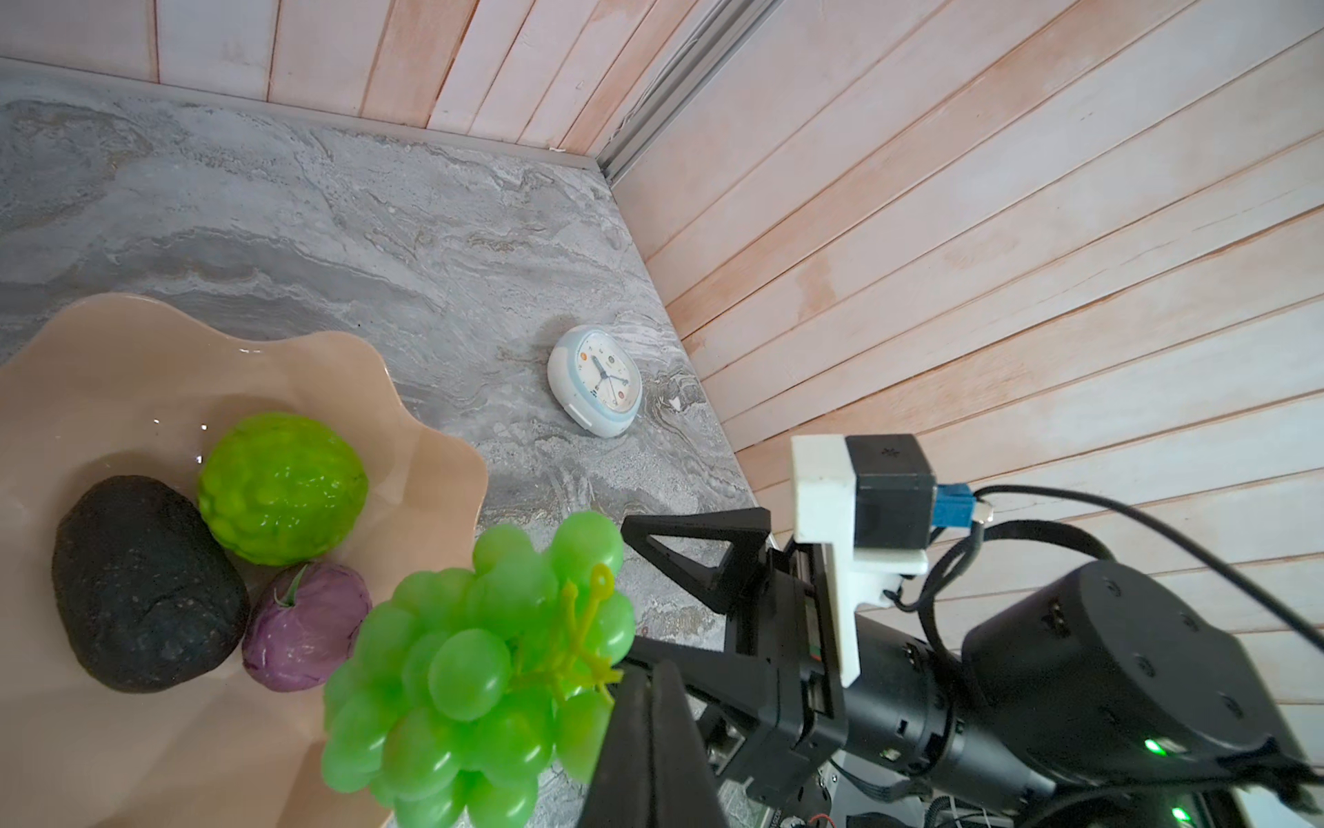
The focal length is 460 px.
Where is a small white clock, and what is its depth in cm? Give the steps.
Position in the image: (598, 381)
Edges: (560, 337), (631, 425)
Apparent span = √((631 − 560)² + (425 − 337)²) = 113 px
Real span ≈ 10.4 cm
Depth = focal length × real span ÷ apparent span = 460 × 10.4 ÷ 113 = 42.3 cm
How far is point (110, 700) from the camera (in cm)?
20.2
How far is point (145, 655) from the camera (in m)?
0.185
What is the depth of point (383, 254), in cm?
36.9
